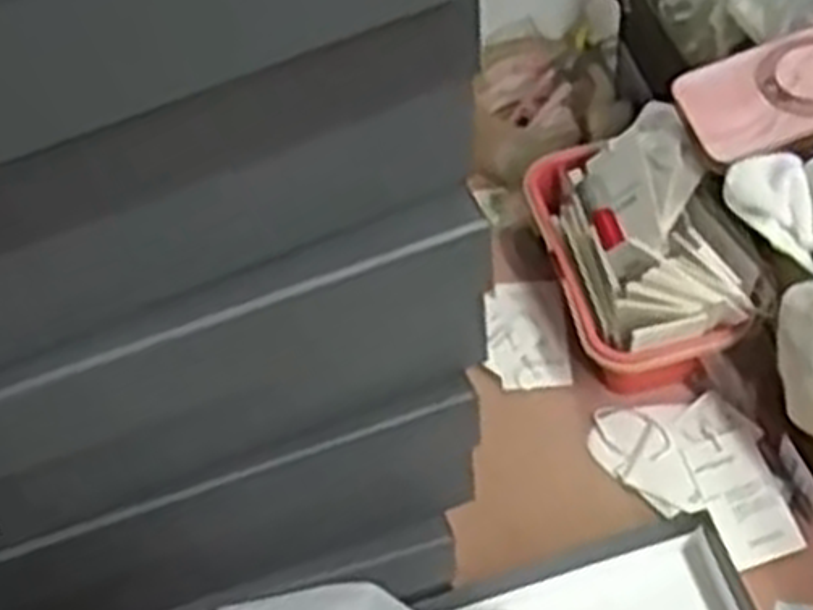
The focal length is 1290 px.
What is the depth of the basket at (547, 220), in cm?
76.3
